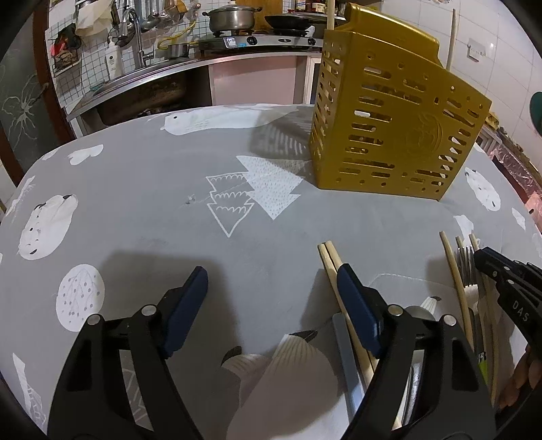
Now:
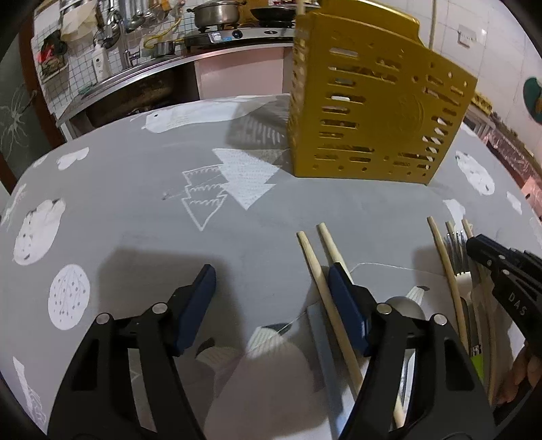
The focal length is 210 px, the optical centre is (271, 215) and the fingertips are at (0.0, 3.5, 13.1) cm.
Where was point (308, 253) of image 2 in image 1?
[328, 264]
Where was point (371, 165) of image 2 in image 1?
[390, 180]
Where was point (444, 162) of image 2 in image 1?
[456, 179]
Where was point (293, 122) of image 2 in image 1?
[317, 134]
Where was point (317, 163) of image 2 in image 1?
[341, 176]
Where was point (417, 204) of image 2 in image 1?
[429, 220]
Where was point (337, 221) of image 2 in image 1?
[357, 235]
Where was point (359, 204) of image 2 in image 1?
[377, 219]
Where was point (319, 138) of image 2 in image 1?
[345, 152]
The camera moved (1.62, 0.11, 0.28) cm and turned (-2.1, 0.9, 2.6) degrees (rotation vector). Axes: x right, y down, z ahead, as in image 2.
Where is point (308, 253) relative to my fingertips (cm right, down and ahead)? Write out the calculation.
Same point in image 1: (328, 264)
Lens distortion: too large to triangulate
Depth ≈ 12.7 cm
Right of the camera = (x - centre x) · depth / focal length = (308 - 271) · 12.7 / 210 = 2.2 cm
Down from the camera = (y - centre y) · depth / focal length = (253 - 215) · 12.7 / 210 = 2.3 cm
From the fingertips = (right, down, depth) - fingertips = (2.2, 2.3, 12.7) - (0.0, 3.5, 13.1) = (2.2, -1.2, -0.4) cm
Is that point where the fingertips would close? maybe
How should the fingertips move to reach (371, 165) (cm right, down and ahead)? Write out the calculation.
Same point in image 1: (390, 180)
Lens distortion: too large to triangulate
Depth ≈ 16.2 cm
Right of the camera ≈ 8.6 cm
Down from the camera ≈ -4.3 cm
From the fingertips = (right, down, depth) - fingertips = (8.6, -4.3, 16.2) - (0.0, 3.5, 13.1) = (8.6, -7.8, 3.1) cm
Is that point where the fingertips would close? no
